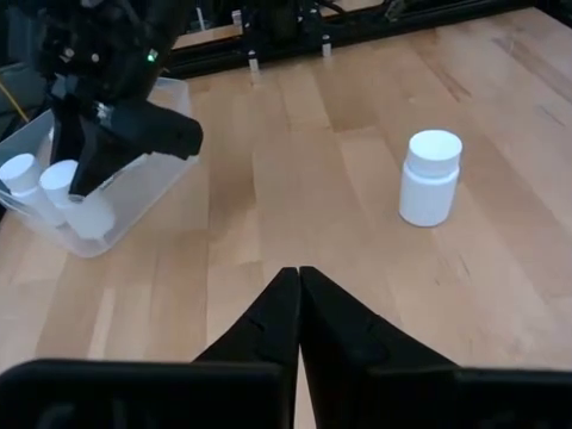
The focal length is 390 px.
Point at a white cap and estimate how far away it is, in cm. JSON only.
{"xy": [433, 156], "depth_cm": 27.1}
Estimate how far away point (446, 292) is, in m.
0.27
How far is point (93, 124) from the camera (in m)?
0.28
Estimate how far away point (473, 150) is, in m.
0.36
